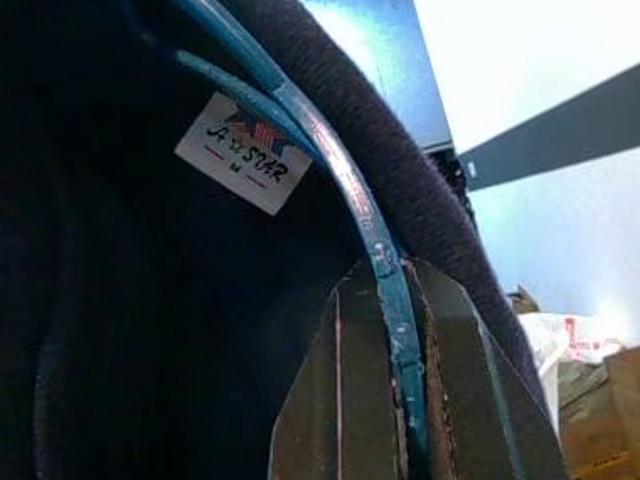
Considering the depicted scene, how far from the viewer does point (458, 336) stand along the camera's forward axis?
0.254 feet

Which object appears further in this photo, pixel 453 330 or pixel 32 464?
pixel 32 464

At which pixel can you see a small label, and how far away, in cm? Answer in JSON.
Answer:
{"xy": [243, 154], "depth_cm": 13.6}

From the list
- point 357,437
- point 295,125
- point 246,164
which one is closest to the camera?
point 357,437

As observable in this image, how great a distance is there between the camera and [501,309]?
11.2 cm

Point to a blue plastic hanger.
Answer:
[304, 127]

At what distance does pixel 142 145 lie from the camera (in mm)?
137

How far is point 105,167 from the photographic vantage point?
0.138 metres

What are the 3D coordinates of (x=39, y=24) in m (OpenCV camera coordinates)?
(-0.048, -0.037, 0.114)

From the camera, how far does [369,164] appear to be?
10.5 centimetres

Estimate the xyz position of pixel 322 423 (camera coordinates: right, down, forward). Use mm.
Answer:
(0, 18, 70)

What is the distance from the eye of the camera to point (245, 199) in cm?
14.0

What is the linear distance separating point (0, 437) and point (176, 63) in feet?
0.239

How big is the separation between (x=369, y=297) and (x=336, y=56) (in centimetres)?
4.3

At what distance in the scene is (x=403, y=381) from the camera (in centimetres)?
7.5

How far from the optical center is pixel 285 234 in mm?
140
